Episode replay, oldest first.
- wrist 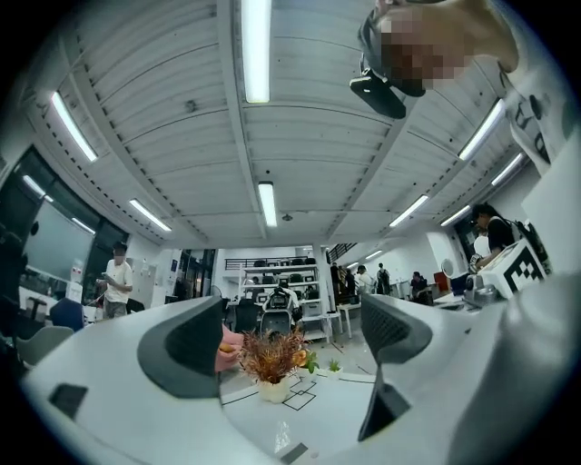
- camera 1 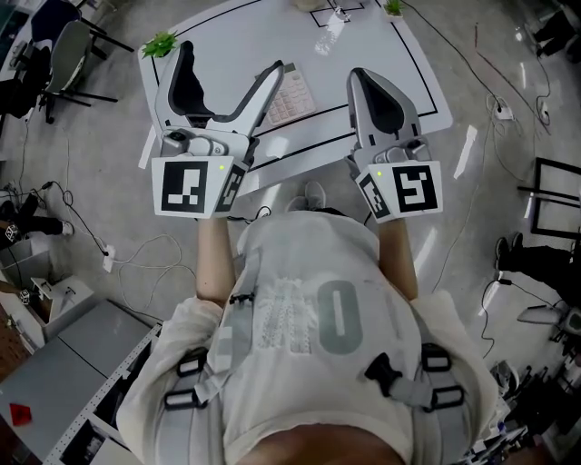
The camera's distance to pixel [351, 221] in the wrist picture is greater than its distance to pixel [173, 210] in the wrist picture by 1.08 metres.
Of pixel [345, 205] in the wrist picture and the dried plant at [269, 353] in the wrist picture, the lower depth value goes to the dried plant at [269, 353] in the wrist picture.
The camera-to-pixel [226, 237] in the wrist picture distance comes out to 3.82 metres.
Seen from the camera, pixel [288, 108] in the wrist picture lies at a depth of 1.20 metres.
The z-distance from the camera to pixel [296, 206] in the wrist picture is 2.82 metres.
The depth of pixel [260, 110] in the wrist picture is 1.19 metres.
